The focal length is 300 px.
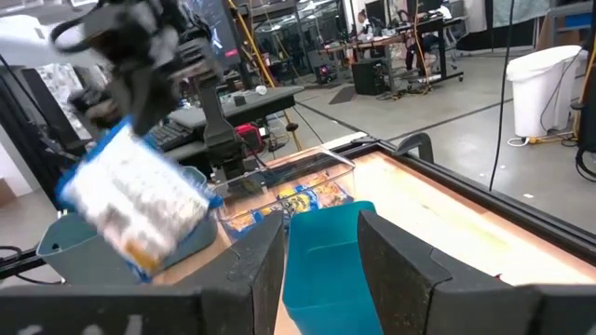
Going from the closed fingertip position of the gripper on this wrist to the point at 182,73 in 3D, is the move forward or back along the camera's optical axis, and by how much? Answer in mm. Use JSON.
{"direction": "forward", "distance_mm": 256}

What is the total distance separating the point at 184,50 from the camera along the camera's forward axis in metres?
0.356

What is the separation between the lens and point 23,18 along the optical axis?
13.888 feet

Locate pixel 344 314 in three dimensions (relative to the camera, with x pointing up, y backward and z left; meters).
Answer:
(-0.145, -0.298, -0.049)

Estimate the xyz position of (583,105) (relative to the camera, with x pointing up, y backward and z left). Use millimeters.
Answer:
(361, -1694, -1640)

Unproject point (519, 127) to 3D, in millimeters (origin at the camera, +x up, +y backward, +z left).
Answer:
(312, -2262, -1704)

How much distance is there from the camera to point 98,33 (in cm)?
31.8

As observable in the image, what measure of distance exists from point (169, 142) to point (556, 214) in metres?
1.820

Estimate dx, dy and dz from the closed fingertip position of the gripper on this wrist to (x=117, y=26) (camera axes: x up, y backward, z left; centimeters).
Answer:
(17.2, -21.1, 20.1)

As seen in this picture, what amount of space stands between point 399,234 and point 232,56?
1.065 m

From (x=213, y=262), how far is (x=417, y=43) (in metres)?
4.494

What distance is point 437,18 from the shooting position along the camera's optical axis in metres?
3.820

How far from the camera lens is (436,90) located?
3967mm

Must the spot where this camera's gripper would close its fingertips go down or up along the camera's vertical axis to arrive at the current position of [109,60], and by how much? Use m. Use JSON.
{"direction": "up", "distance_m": 0.145}

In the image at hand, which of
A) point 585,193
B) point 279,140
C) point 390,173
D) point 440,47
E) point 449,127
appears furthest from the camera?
point 440,47

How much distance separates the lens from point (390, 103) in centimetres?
395.5

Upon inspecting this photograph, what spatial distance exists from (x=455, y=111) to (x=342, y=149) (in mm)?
2812

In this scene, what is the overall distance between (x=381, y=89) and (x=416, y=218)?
426.1 cm

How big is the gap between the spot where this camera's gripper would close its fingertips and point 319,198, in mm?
405

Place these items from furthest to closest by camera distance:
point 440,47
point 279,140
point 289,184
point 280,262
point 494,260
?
point 440,47
point 279,140
point 289,184
point 494,260
point 280,262

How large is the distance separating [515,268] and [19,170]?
5.452 m

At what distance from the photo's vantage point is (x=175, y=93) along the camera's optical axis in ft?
1.193

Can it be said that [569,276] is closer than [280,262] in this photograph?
No

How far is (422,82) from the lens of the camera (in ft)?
13.498

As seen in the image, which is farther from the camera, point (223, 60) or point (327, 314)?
point (223, 60)

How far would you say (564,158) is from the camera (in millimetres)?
1875
